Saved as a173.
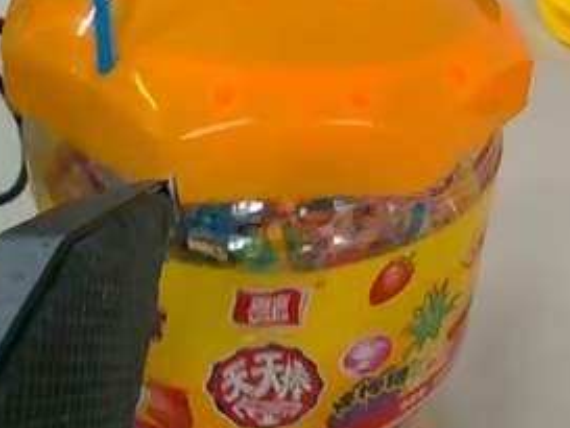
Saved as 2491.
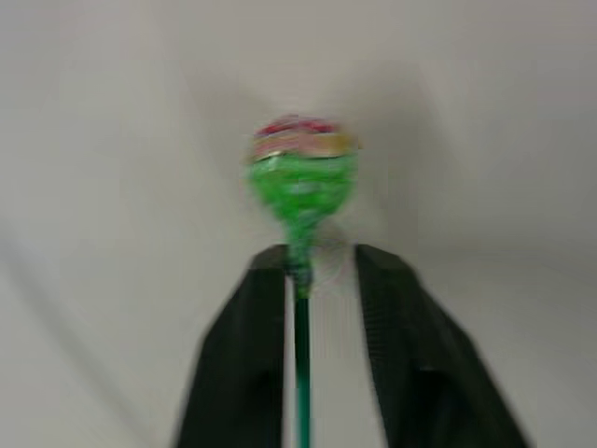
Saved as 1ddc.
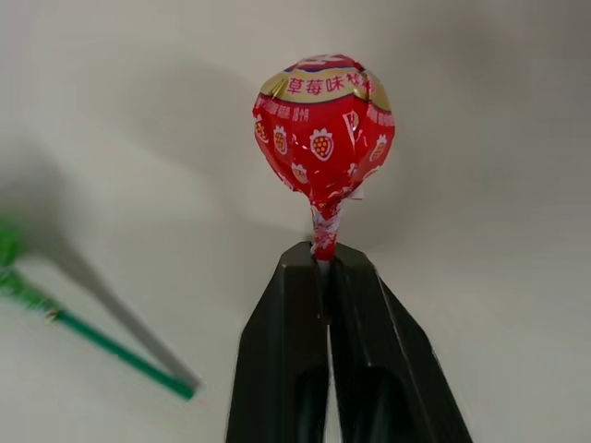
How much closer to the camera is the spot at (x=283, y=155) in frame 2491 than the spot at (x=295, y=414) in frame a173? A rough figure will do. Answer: 14 centimeters
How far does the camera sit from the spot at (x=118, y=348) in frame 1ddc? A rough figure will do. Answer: 12 centimeters
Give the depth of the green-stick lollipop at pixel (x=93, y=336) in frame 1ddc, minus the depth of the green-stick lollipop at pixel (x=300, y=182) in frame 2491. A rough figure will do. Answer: 4 centimeters
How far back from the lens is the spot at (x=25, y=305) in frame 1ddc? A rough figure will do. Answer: 12 centimeters
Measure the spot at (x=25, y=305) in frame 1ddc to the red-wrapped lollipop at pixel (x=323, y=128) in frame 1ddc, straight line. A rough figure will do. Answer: 12 centimeters
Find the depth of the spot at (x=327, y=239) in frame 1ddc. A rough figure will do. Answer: 8 centimeters
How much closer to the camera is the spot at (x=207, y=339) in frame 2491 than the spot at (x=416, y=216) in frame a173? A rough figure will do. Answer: 13 centimeters
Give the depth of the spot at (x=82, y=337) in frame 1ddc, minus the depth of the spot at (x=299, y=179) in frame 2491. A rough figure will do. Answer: 4 centimeters
